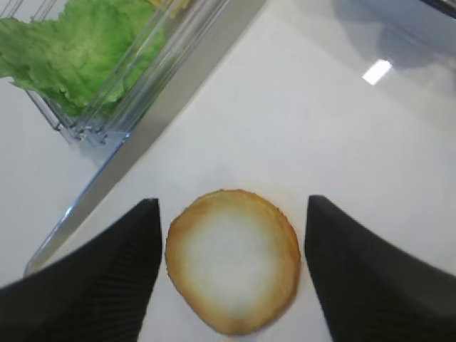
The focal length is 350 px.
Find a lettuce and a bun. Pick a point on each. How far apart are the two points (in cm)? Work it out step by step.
Lettuce: pixel (78, 50), depth ~ 26.0 cm
Bun: pixel (232, 260), depth ~ 24.3 cm
Gap across the image ~ 18.8 cm
Depth gap = 26.0 - 24.3 = 1.7 cm
Distance = sqrt(gap across the image**2 + depth gap**2) = sqrt(18.8**2 + 1.7**2) = 18.9 cm
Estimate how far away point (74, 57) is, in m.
0.257
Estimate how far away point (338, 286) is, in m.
0.091
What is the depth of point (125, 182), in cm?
30.1
